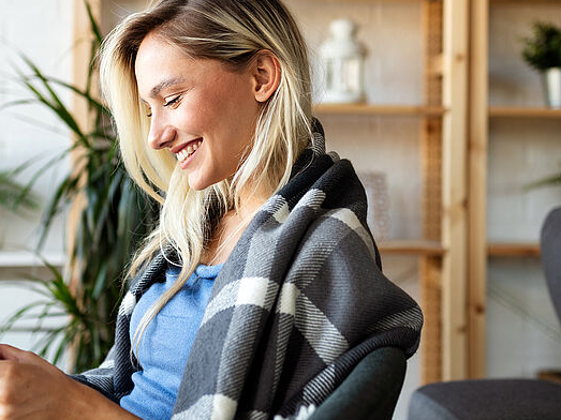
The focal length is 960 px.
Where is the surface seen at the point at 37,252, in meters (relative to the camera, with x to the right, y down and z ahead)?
(-0.72, 0.12, 2.80)

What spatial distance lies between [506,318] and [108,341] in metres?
1.35

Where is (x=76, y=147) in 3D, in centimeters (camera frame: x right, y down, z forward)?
(-50, -15, 233)

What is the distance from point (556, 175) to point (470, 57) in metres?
0.56

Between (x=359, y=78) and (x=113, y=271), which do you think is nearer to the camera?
(x=113, y=271)

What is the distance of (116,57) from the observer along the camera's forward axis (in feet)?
4.74

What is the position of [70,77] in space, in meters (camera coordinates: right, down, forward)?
(-0.63, -0.40, 2.82)

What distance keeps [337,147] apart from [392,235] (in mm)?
320

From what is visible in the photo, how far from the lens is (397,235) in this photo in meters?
3.00

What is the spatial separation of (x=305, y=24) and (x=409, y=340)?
1.98 metres

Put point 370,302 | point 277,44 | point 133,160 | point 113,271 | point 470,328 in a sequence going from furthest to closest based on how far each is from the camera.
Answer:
point 470,328 → point 113,271 → point 133,160 → point 277,44 → point 370,302

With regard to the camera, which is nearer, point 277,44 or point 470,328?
point 277,44

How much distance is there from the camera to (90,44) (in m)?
2.59

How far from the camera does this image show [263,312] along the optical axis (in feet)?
3.30

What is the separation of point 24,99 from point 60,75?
0.13 m

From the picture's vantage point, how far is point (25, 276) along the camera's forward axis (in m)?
2.60

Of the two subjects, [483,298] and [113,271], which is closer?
[113,271]

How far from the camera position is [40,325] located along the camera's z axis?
250cm

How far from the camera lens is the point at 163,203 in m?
1.53

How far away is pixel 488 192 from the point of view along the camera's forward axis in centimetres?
306

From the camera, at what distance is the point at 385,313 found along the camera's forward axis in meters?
1.03

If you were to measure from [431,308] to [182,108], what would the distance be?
6.02ft

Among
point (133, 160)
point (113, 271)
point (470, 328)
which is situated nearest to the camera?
point (133, 160)
